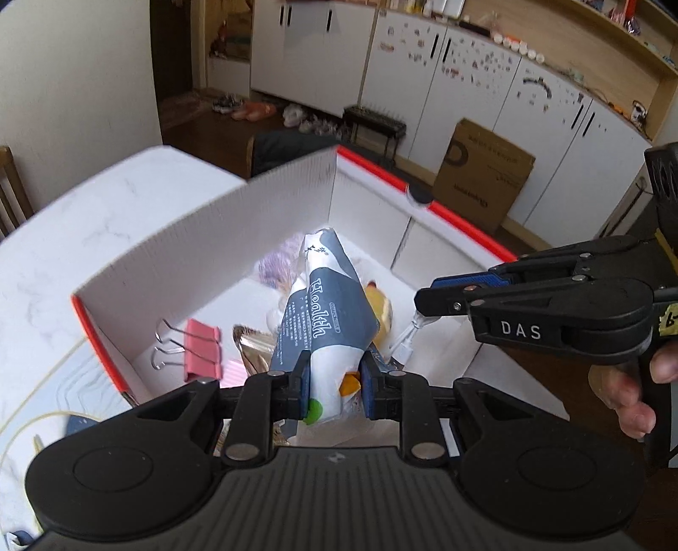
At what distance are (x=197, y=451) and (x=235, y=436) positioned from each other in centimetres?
1.1

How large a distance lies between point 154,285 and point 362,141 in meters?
1.926

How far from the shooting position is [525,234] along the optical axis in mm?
1635

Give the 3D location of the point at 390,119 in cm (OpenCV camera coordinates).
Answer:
(31.6, -95.2, 166.1)

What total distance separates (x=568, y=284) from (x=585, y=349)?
0.038 m

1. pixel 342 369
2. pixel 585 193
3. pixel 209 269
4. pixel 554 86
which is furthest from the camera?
pixel 585 193

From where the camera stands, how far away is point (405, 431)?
6.8cm

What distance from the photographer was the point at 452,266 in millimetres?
287

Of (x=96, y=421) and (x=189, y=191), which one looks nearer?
(x=96, y=421)

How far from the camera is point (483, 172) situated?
1.431 meters

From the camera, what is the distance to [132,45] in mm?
686

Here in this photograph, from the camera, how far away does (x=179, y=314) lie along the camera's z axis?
264 millimetres

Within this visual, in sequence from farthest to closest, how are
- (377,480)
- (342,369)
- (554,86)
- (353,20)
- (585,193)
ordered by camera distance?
(353,20), (585,193), (554,86), (342,369), (377,480)

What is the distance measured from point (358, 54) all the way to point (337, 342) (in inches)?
77.68

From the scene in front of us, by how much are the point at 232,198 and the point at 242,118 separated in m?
2.326

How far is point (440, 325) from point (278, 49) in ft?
7.538

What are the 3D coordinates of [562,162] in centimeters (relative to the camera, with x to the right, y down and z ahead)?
(118.1, -62.6, 125.0)

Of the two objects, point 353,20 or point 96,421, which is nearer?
point 96,421

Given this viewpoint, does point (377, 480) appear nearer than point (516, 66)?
Yes

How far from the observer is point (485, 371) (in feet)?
0.956

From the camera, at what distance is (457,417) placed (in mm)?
86

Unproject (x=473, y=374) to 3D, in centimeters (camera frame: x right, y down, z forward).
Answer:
(13.8, 9.3, 28.8)

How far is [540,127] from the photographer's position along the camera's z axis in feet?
4.010
